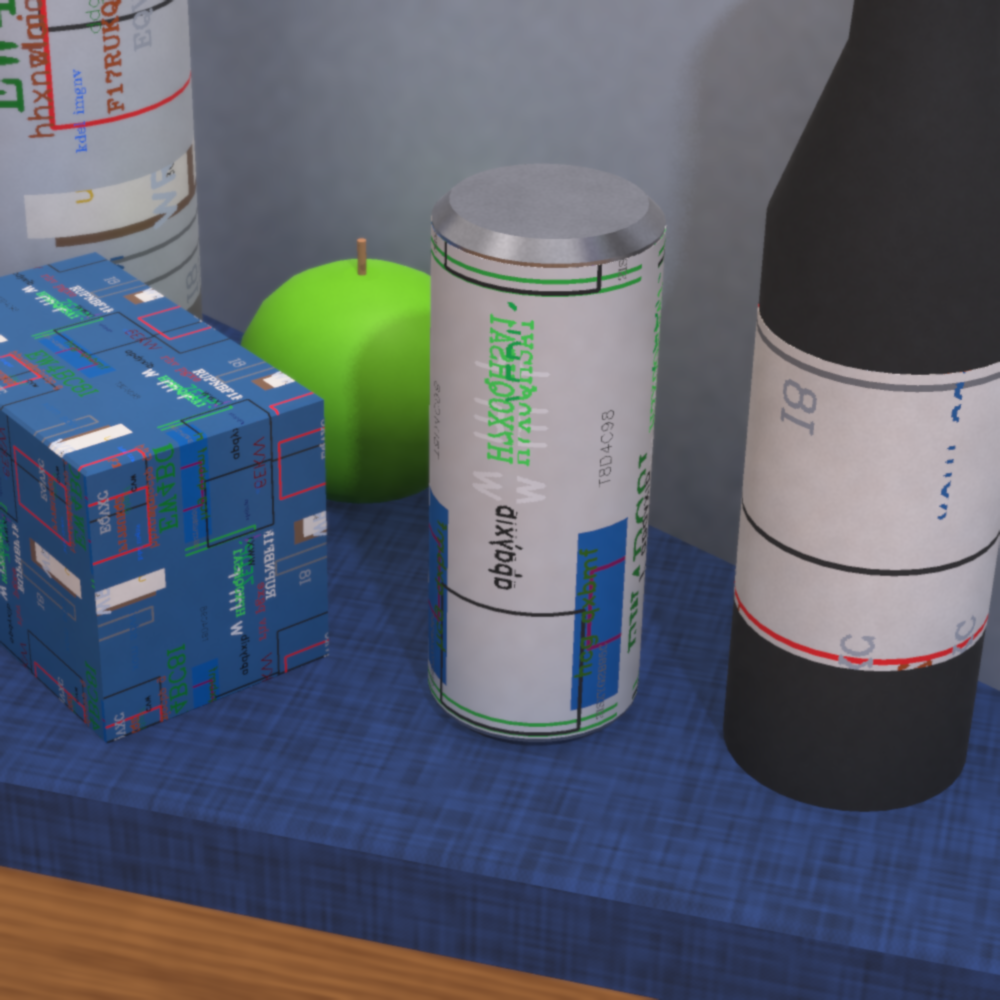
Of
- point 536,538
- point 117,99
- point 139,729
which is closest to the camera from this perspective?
point 536,538

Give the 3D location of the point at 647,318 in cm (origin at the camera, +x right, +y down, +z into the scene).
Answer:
(3.3, -4.1, 50.9)

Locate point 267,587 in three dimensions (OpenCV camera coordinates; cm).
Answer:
(-5.8, 2.2, 56.5)

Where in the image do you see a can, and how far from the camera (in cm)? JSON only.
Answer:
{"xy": [540, 447], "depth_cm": 51.2}

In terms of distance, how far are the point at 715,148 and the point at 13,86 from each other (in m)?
0.190

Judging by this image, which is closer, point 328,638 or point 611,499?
point 611,499

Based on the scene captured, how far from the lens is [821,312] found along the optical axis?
0.481 m

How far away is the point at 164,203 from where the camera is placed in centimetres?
65.3

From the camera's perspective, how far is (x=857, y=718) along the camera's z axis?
524 millimetres

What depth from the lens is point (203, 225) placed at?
753 mm

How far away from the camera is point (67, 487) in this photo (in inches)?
20.72

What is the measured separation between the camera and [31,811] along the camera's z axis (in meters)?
0.545

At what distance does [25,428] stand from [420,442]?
5.05 inches

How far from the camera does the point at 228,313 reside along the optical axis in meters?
0.760

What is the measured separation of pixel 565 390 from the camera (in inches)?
19.88

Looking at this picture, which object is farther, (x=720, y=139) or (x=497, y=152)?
(x=497, y=152)

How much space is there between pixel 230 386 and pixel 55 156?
0.111 metres
